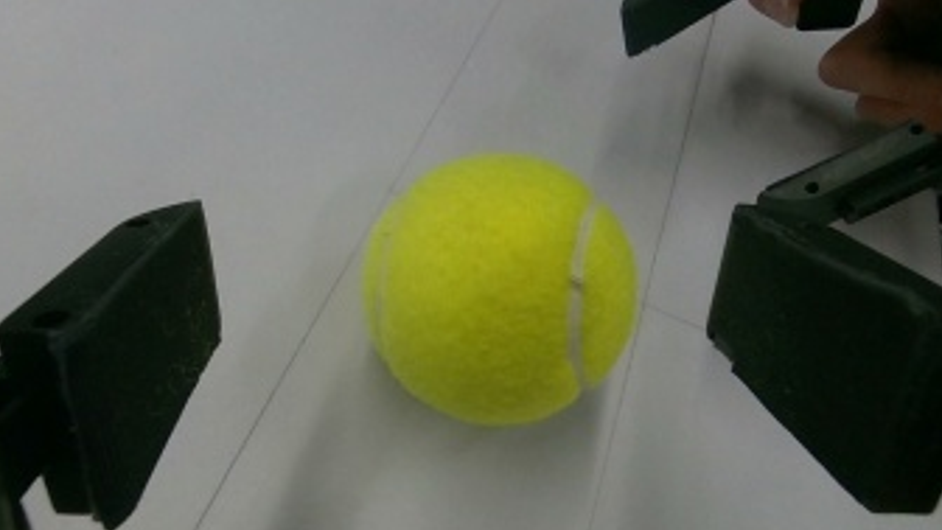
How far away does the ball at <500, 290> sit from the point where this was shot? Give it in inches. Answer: About 4.8 inches.
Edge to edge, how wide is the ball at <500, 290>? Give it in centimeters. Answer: About 6.0 centimeters.
